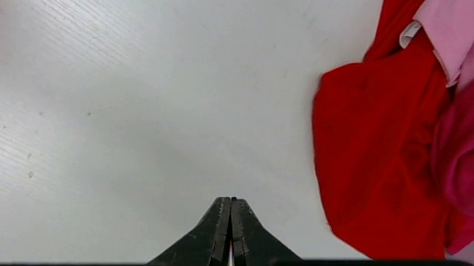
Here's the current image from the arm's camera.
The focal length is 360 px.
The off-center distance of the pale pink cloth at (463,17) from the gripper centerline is 19 centimeters to the right.
